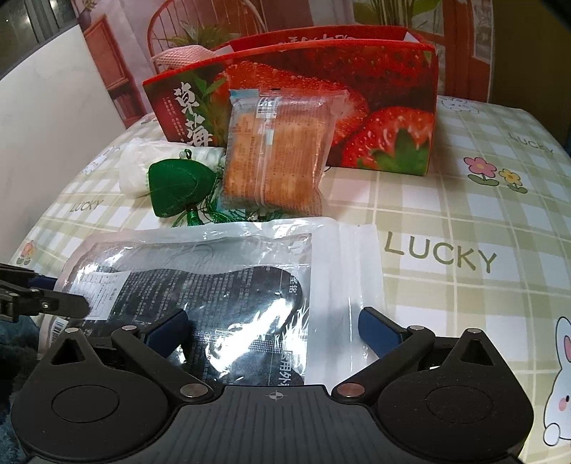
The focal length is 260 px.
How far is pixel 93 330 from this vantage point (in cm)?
14.9

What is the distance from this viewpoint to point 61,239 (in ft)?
1.015

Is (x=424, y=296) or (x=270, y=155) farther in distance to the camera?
(x=270, y=155)

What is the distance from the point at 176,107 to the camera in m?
0.261

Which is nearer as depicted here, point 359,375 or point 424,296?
point 359,375

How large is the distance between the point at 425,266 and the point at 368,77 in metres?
0.154

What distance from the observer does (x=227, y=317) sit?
139 mm

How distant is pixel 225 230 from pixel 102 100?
119.6 cm

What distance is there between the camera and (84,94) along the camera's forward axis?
809 mm

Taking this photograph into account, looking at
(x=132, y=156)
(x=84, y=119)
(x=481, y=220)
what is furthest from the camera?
(x=84, y=119)

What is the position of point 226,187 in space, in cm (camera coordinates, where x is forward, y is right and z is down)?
(22.3, -4.0, -5.3)

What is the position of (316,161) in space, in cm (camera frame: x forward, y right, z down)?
(19.2, 3.2, -6.6)

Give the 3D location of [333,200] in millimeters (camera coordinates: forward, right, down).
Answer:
(231, 54, -44)

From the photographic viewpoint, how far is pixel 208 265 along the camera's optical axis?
169mm

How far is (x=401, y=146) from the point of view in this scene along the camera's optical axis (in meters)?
0.211

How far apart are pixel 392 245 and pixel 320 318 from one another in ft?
0.302

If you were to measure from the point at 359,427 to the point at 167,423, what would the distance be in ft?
0.132

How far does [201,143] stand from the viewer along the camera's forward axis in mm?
294

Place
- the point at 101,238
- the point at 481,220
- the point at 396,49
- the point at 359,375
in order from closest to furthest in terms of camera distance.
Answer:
the point at 359,375
the point at 396,49
the point at 481,220
the point at 101,238

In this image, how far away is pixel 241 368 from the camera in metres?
0.123

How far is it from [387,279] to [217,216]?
0.154 meters

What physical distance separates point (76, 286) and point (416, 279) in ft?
0.900

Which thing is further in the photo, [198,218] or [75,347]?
[198,218]
